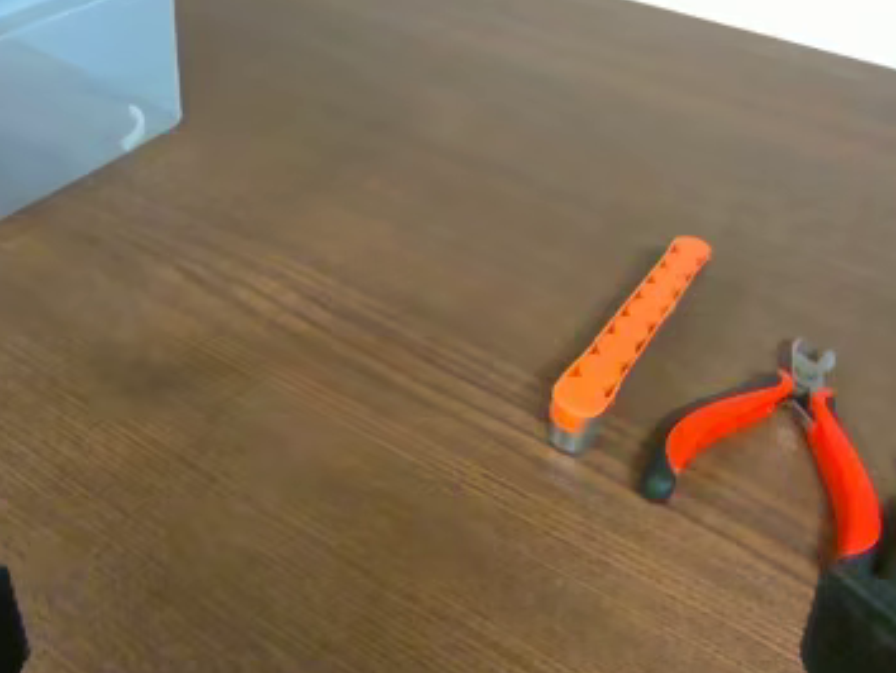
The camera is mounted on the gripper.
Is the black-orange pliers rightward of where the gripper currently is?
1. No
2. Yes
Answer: 2
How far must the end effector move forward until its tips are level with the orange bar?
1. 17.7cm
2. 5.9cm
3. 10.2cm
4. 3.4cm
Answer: 1
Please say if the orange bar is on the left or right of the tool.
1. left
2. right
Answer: 2
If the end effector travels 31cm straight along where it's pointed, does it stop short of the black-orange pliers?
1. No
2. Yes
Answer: 1
